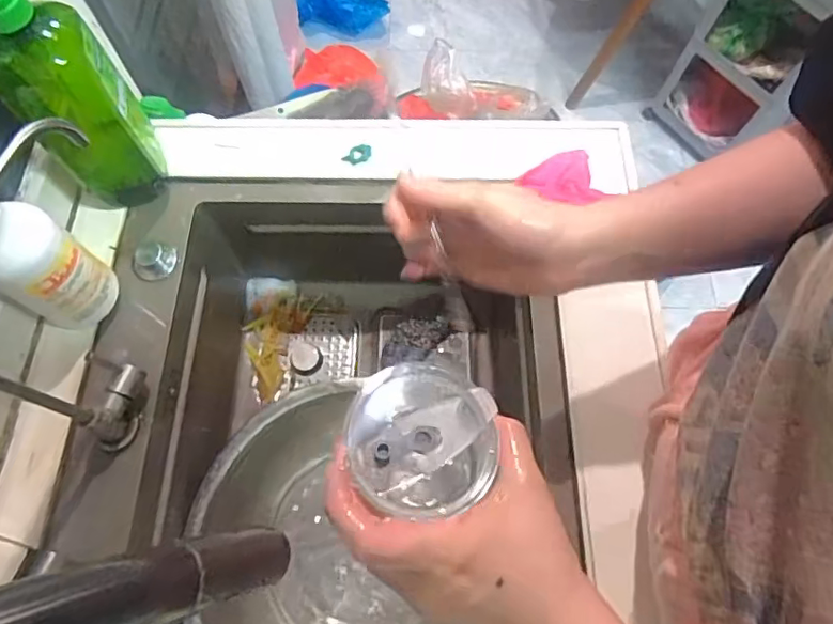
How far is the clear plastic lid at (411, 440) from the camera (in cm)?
33.9
